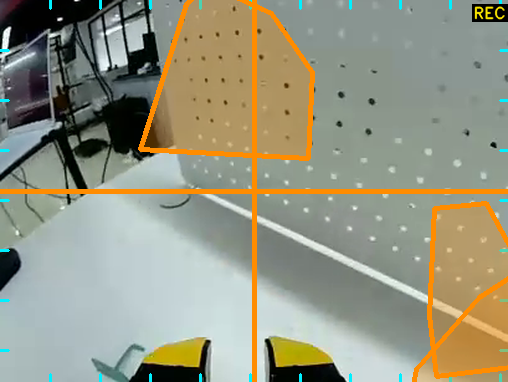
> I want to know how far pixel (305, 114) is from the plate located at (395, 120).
My estimate is 3.2 inches.
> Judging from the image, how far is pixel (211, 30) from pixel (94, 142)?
My estimate is 121.6 inches.
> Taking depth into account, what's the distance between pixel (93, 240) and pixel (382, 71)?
Just about 15.5 inches.
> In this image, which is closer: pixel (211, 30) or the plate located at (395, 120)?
That's the plate located at (395, 120).
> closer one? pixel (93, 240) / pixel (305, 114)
Pixel (305, 114) is closer.
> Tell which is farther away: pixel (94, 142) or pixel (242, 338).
Pixel (94, 142) lies farther out.
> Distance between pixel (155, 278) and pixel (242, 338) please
My estimate is 4.8 inches.
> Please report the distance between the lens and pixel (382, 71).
Estimated at 6.5 inches.
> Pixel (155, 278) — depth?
Looks like 10.6 inches.
